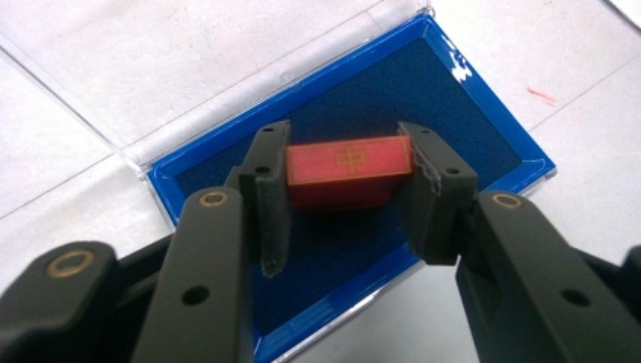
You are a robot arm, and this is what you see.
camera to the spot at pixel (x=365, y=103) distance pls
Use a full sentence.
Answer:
The photo places the spot at pixel (x=365, y=103) at a depth of 13.1 cm.
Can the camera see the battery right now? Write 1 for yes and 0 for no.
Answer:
0
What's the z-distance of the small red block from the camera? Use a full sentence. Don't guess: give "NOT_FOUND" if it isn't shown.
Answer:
The distance from the camera to the small red block is 9.2 cm.
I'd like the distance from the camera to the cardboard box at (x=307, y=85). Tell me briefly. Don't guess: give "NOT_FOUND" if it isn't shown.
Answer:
NOT_FOUND
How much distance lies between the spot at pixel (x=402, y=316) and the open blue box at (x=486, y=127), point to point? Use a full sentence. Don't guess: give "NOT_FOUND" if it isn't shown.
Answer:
The 3D distance between the spot at pixel (x=402, y=316) and the open blue box at (x=486, y=127) comes to 8.0 cm.
